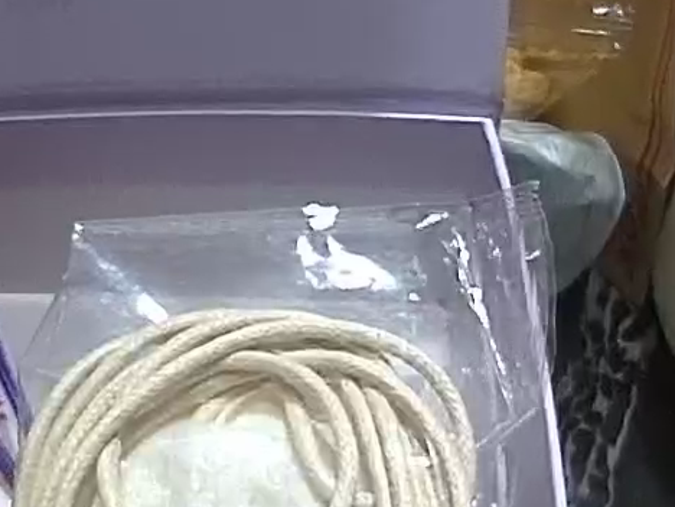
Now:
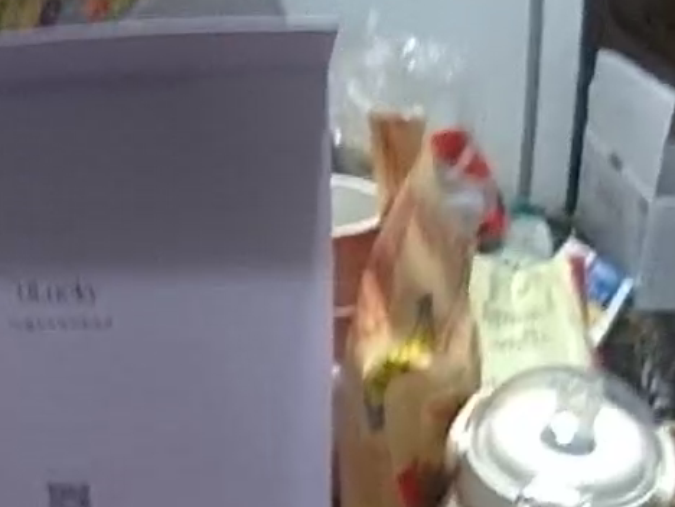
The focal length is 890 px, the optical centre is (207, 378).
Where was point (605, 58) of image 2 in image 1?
out of view
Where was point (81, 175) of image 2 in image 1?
out of view
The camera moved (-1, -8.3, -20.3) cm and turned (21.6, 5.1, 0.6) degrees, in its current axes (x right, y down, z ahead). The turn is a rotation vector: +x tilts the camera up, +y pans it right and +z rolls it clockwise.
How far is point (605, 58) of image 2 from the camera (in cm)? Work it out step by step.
In image 1: out of view, so can't triangulate
Estimated depth ≈ 75.5 cm
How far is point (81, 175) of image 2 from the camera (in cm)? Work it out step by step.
In image 1: out of view, so can't triangulate
Estimated depth ≈ 35.1 cm
